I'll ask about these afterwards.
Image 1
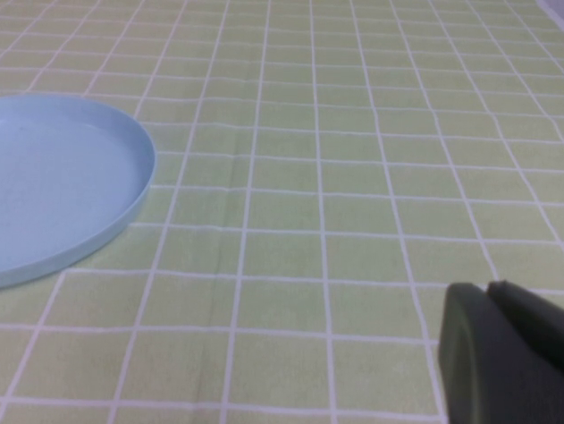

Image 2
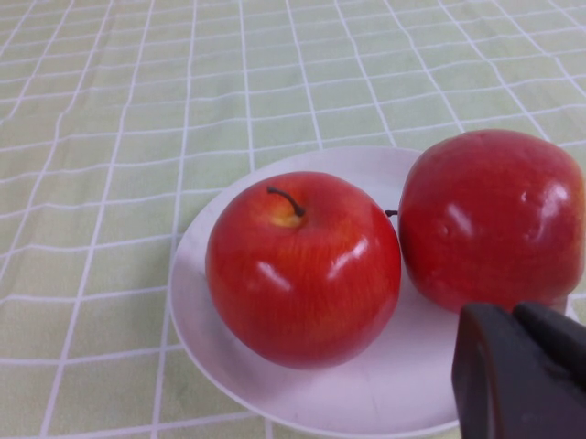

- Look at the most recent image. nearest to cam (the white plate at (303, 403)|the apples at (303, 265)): apples
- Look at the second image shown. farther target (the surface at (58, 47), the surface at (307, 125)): surface at (58, 47)
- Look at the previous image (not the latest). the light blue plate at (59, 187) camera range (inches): 14.6
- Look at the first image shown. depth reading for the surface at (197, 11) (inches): 25.9
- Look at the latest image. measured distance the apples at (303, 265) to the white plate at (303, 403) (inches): 2.7
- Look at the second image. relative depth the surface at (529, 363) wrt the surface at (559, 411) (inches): 1.0
